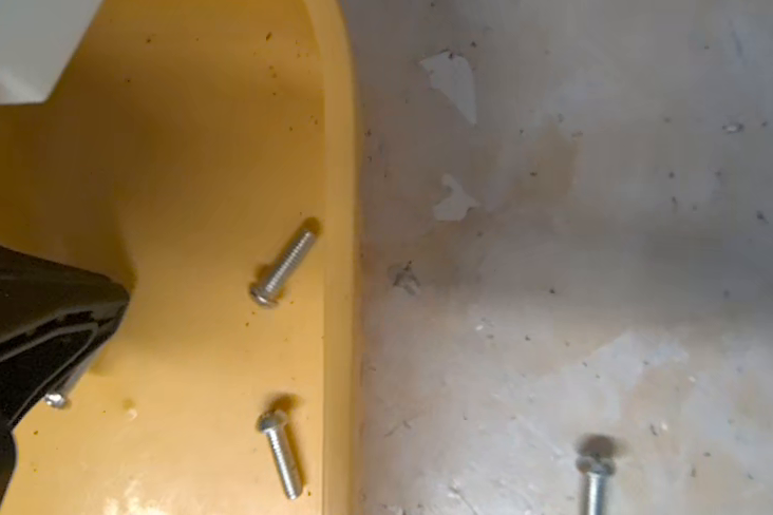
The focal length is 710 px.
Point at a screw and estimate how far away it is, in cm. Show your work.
Position in the image: (272, 422)
Edge pixels: (267, 412), (301, 493)
Span in the image = √((301 - 267)² + (493 - 412)²) = 88 px
Physical span ≈ 2.4 cm
Distance = focal length · physical span / span in the image = 710 · 2.4 / 88 = 19.4 cm
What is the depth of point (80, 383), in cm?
21.6
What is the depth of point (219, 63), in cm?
19.7
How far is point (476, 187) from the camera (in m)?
0.184
